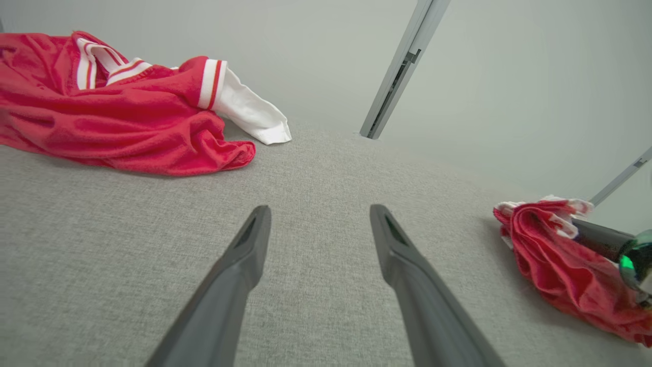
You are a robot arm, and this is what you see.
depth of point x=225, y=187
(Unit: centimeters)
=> ~21.1 cm
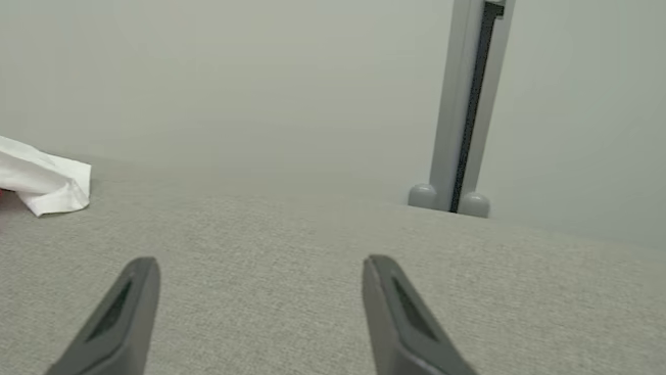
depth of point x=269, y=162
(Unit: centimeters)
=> ~85.5 cm
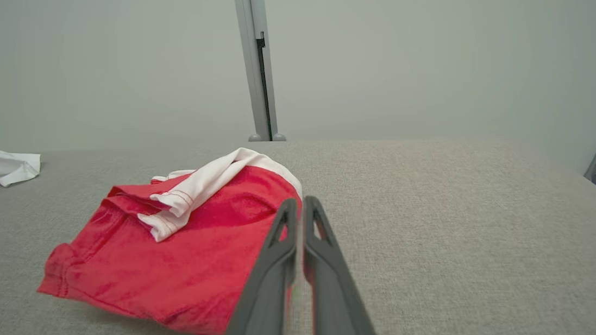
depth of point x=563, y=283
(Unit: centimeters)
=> ~19.3 cm
